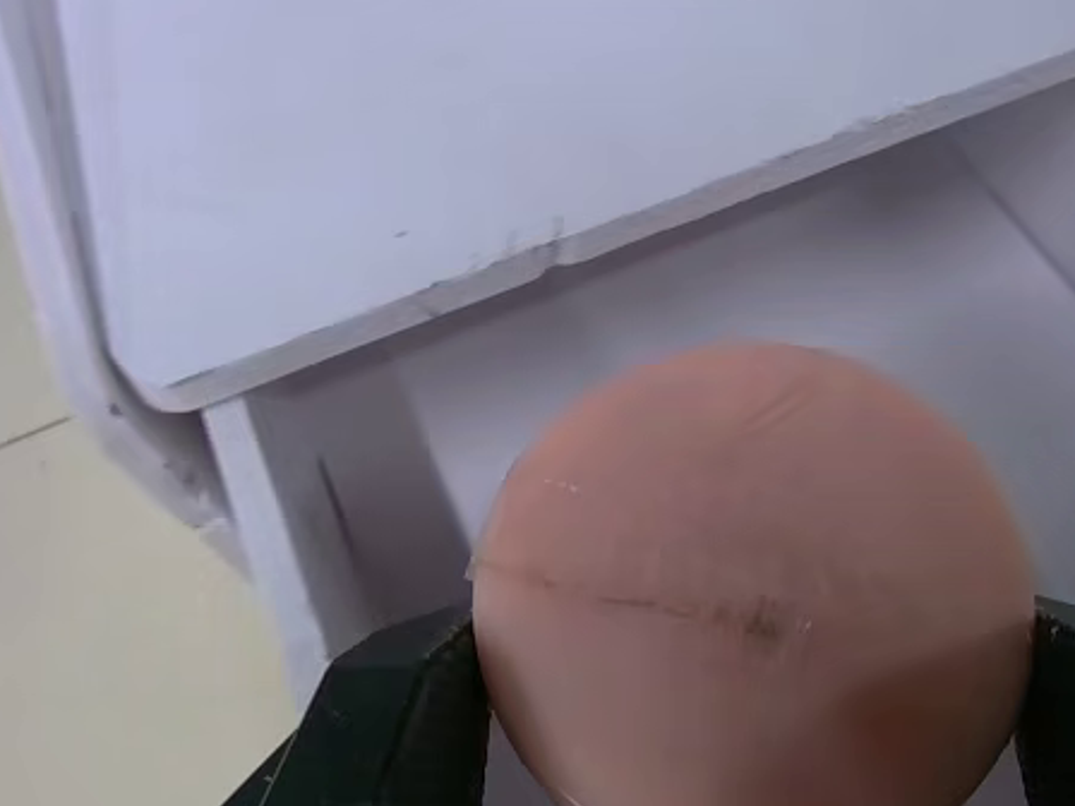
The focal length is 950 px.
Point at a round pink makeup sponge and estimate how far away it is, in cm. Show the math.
Location: (749, 617)
Endpoints: (548, 793), (963, 437)
Span in the image = √((963 - 548)² + (793 - 437)²) = 547 px
Physical span ≈ 5.6 cm
Distance from the camera = focal length × physical span / span in the image = 950 × 5.6 / 547 = 9.7 cm
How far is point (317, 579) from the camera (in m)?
0.115
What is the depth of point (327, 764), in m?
0.068
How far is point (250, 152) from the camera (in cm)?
13.4
